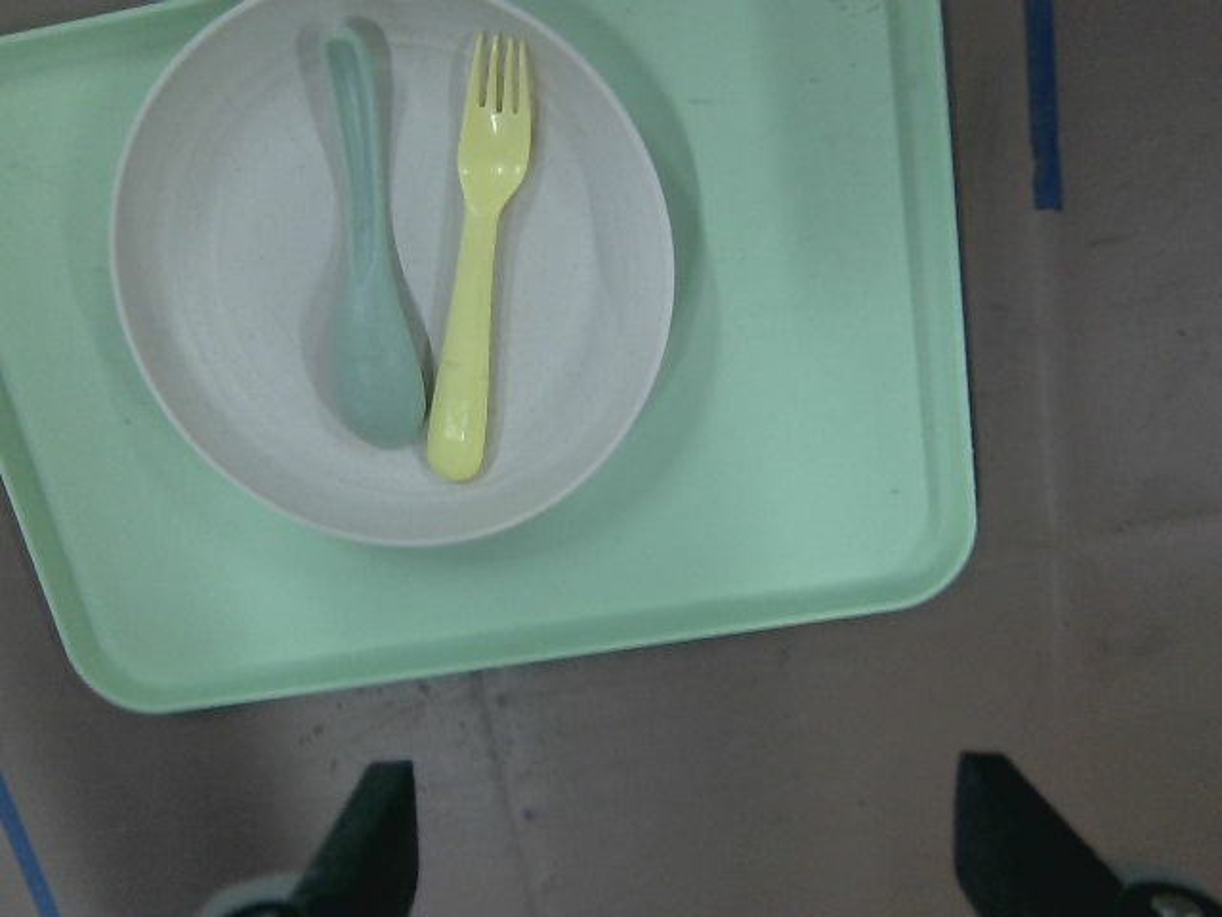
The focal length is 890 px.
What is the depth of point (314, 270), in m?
0.33
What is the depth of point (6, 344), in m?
0.34
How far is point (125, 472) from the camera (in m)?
0.35
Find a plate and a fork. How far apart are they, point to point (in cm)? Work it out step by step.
Plate: pixel (226, 199), depth ≈ 31.9 cm
Fork: pixel (493, 138), depth ≈ 30.7 cm
Offset in the image plane ≈ 10.0 cm
Depth offset = 31.9 - 30.7 = 1.2 cm
Total distance = sqrt(offset in the image plane^2 + depth offset^2) = sqrt(10.0^2 + 1.2^2) = 10.1 cm
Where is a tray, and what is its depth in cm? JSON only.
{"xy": [787, 486], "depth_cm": 34.9}
